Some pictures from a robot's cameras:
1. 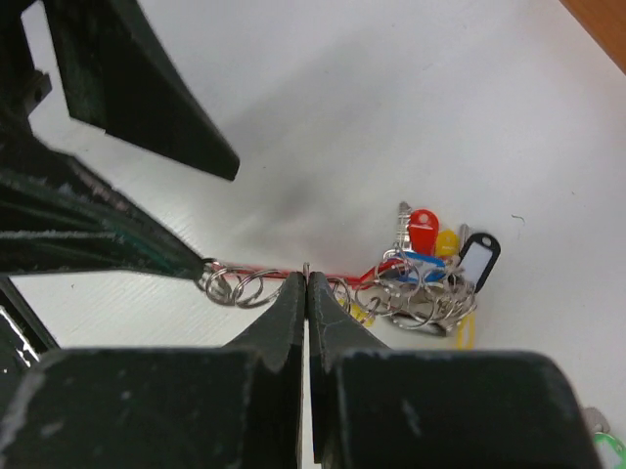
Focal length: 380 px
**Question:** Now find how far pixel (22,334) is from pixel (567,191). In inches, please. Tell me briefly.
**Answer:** Straight-line distance, pixel (567,191) to pixel (22,334): 15.4 inches.

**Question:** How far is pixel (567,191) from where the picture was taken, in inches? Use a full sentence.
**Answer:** Looking through the camera, pixel (567,191) is about 10.3 inches away.

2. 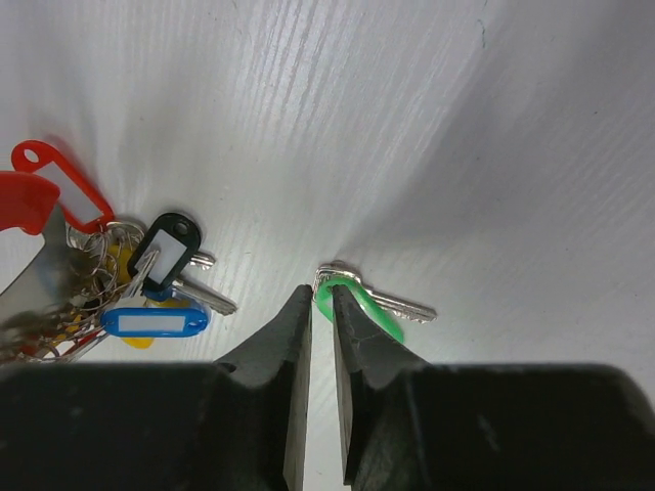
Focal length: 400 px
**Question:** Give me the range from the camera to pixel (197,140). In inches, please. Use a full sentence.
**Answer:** The camera depth at pixel (197,140) is 5.9 inches.

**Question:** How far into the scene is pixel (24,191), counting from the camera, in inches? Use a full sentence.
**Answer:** In camera coordinates, pixel (24,191) has a depth of 5.5 inches.

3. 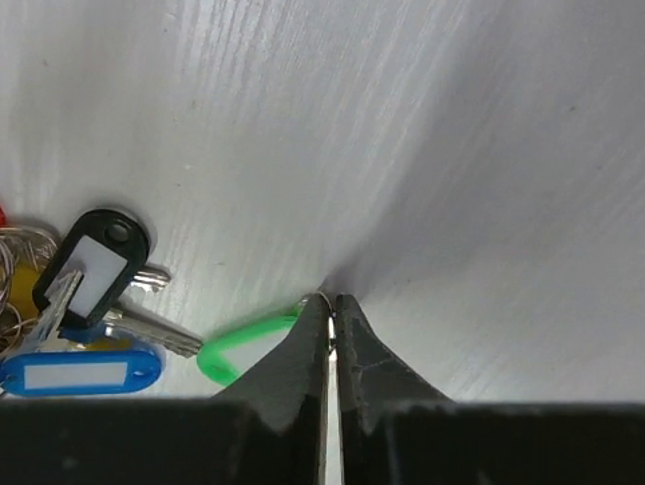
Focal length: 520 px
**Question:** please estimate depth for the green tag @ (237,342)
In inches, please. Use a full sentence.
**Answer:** The green tag @ (237,342) lies at roughly 6.6 inches from the camera.

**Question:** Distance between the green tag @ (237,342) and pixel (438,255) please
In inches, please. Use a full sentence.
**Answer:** distance from the green tag @ (237,342) to pixel (438,255) is roughly 2.8 inches

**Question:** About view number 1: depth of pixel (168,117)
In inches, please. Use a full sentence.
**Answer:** Measured from the camera, pixel (168,117) is 6.1 inches away.

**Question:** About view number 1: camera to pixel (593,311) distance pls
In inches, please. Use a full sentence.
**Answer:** From where the picture was taken, pixel (593,311) is about 10.2 inches away.

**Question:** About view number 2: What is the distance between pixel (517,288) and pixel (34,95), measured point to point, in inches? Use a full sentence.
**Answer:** Pixel (517,288) and pixel (34,95) are 8.0 inches apart.

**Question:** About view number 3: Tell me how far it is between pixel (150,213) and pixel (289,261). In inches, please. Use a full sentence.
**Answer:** The Euclidean distance from pixel (150,213) to pixel (289,261) measures 1.6 inches.

